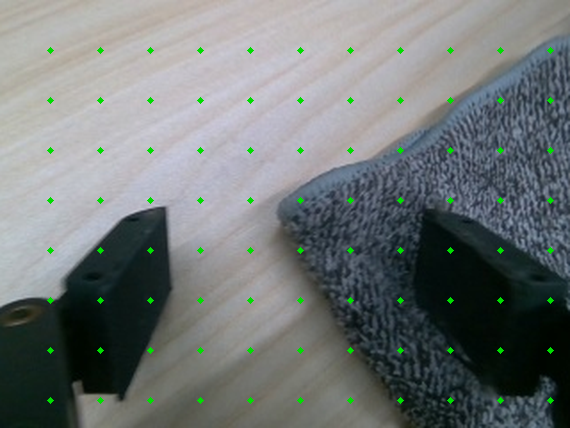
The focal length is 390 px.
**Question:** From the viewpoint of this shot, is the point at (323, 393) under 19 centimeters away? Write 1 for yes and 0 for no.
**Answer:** 1

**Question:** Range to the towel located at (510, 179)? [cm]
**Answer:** 11.9

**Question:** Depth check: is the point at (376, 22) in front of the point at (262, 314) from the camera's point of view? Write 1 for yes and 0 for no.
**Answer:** 0

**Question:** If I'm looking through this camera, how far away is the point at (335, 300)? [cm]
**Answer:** 10.4

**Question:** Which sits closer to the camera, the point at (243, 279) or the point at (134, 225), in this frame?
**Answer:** point at (134, 225)

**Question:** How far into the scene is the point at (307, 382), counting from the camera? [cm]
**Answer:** 10.2

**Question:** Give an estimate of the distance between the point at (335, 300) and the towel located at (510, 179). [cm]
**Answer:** 6.5

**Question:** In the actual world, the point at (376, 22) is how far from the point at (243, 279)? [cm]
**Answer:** 11.3

